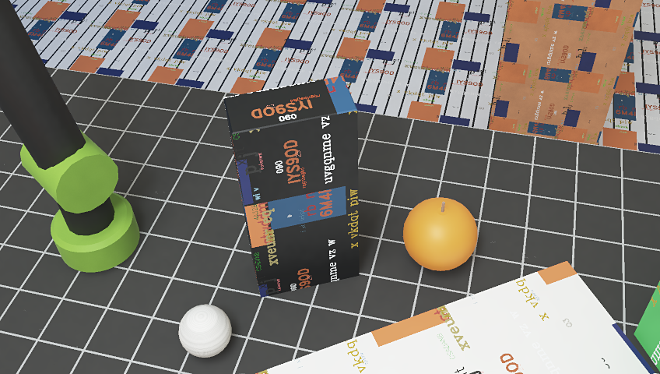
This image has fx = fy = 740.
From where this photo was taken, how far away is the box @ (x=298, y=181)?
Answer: roughly 51.9 cm
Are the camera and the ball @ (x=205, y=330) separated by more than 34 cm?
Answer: yes
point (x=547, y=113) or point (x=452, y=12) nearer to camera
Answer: point (x=547, y=113)
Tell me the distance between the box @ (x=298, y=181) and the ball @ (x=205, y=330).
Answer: roughly 13.2 cm
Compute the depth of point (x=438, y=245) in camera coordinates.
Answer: roughly 58.0 cm
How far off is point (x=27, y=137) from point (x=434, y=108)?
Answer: roughly 176.3 cm
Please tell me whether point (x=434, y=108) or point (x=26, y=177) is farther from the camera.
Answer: point (x=434, y=108)
